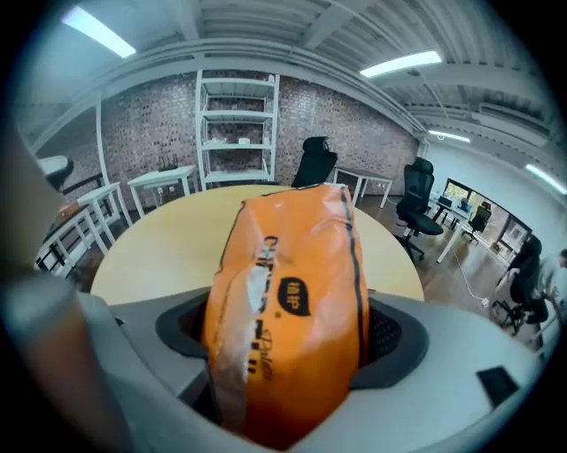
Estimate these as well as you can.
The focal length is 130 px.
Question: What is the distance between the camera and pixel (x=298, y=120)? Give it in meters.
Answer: Maybe 2.035 meters.

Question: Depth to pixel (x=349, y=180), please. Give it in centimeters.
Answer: It's roughly 299.6 centimeters from the lens.

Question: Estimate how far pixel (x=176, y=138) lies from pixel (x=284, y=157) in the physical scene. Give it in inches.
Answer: Around 74.1 inches, point to point.

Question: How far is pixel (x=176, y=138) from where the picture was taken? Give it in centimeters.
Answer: I'd estimate 156.8 centimeters.

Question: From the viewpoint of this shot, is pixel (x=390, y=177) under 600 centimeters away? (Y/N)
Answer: Y

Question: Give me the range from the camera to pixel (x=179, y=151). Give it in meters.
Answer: Looks like 1.683 meters.

